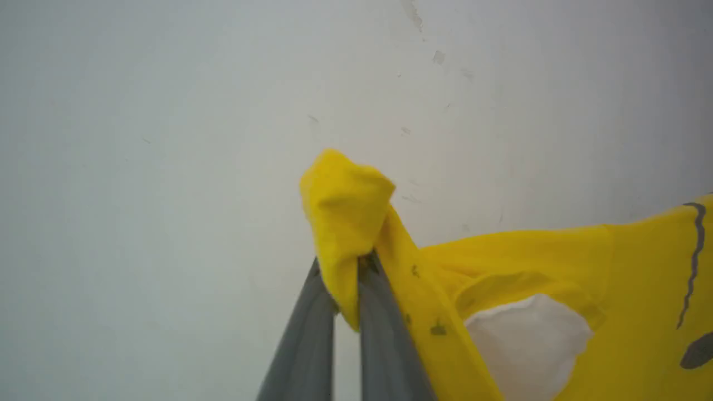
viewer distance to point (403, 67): 0.344 metres
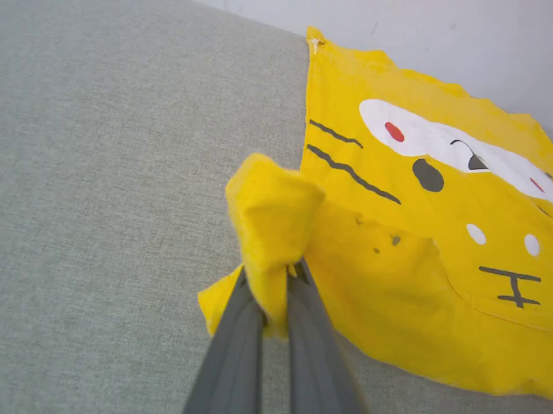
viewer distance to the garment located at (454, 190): 0.239 metres
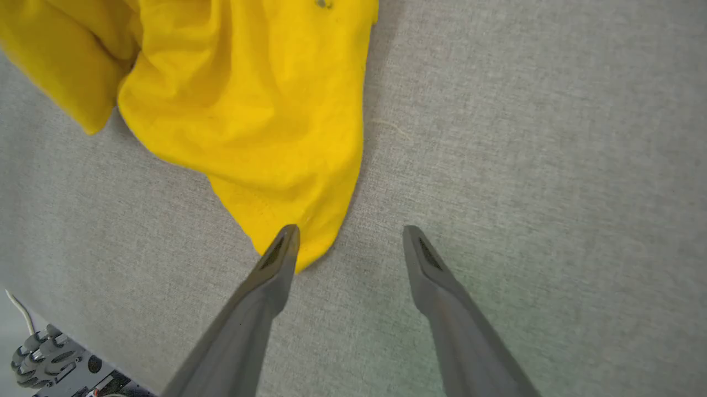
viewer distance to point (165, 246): 0.160 metres
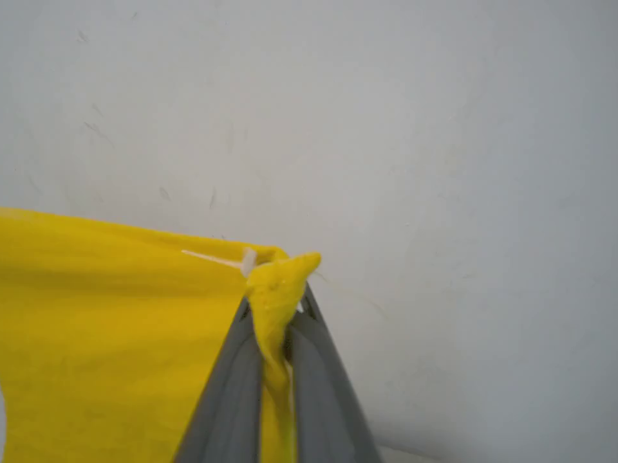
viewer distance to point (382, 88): 0.295 metres
